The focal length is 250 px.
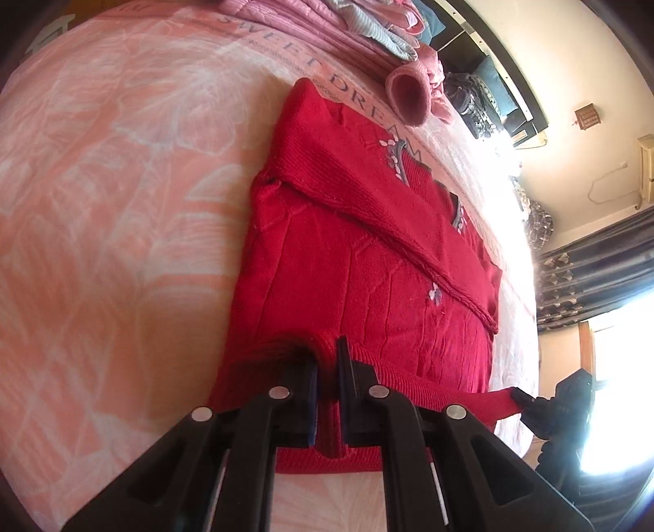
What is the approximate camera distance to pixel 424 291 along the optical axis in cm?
25.7

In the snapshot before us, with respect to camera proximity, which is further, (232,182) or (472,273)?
(472,273)

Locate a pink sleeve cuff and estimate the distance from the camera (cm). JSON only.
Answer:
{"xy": [408, 98], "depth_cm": 35.1}

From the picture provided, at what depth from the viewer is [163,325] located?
0.372 feet

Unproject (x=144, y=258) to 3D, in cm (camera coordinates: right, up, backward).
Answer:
(-10.3, 1.1, -11.4)

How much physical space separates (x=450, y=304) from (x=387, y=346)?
139mm

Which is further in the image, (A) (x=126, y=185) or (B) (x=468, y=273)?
(B) (x=468, y=273)

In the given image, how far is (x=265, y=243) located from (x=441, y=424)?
0.455 feet

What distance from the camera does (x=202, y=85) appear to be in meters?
0.158

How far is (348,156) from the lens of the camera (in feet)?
0.734

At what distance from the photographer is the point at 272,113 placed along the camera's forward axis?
0.658 ft

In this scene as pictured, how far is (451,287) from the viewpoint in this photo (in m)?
0.289

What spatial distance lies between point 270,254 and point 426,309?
0.583 ft

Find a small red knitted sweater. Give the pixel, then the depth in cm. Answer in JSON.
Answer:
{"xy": [368, 253], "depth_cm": 21.9}

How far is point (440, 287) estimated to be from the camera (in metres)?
0.284

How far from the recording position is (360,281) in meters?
0.203

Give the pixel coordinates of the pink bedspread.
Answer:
(102, 184)

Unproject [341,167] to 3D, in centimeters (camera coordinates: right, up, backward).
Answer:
(1.3, 9.7, -20.7)

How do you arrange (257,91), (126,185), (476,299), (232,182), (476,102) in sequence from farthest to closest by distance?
(476,102)
(476,299)
(257,91)
(232,182)
(126,185)

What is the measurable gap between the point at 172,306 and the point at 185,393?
0.159 feet
